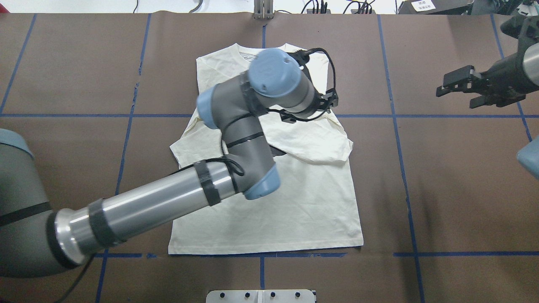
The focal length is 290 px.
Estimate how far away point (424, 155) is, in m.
0.857
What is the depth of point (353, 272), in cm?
74.4
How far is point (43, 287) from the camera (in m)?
0.720
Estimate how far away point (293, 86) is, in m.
0.482
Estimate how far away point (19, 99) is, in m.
0.901
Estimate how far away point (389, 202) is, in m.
0.810
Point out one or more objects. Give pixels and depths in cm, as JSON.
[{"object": "aluminium frame post", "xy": [263, 9], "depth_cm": 99.1}]
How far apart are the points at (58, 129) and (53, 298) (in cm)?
46.3
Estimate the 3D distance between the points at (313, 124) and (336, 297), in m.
0.469
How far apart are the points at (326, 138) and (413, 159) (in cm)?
25.8
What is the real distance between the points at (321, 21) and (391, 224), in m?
0.707
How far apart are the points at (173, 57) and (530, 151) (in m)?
0.945
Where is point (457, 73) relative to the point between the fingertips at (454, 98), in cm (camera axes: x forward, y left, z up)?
-8.4, 4.8, 3.5
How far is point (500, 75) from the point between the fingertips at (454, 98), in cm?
13.9
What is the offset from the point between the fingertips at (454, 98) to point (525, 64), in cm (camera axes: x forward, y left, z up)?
-17.7, -0.5, 2.4
